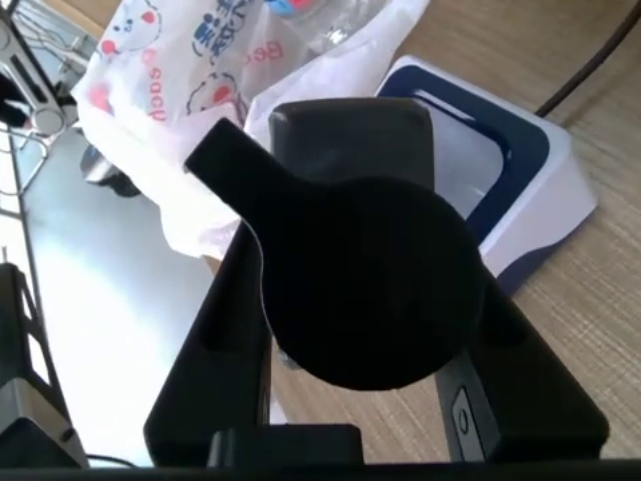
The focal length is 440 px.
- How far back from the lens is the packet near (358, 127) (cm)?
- 9.4 cm, roughly.
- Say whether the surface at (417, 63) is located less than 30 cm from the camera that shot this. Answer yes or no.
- yes
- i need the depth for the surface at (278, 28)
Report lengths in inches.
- It's about 14.1 in away.
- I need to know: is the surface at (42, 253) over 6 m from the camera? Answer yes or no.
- no
